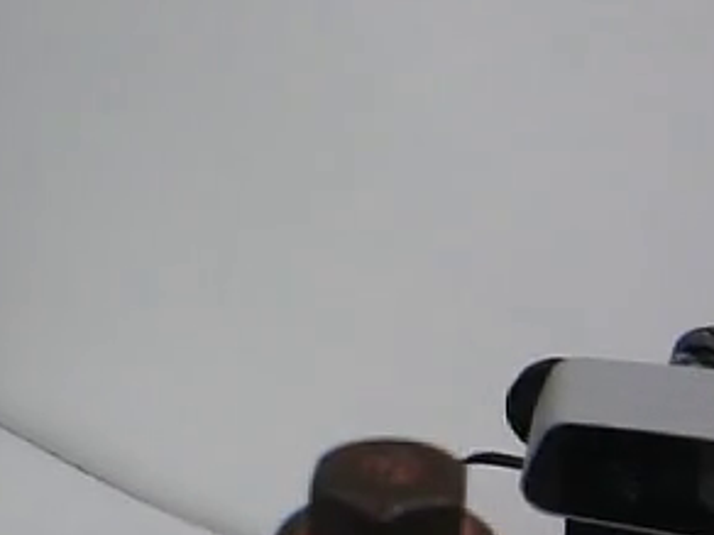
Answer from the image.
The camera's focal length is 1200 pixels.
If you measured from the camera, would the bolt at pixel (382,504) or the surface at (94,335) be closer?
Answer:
bolt at pixel (382,504)
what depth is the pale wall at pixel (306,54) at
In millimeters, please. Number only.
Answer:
637
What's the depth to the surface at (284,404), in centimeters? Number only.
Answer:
69.5
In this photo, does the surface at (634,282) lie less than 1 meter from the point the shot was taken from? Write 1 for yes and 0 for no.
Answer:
1
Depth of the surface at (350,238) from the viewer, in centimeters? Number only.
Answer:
65.3
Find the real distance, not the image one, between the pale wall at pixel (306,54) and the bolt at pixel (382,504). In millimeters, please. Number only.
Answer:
554
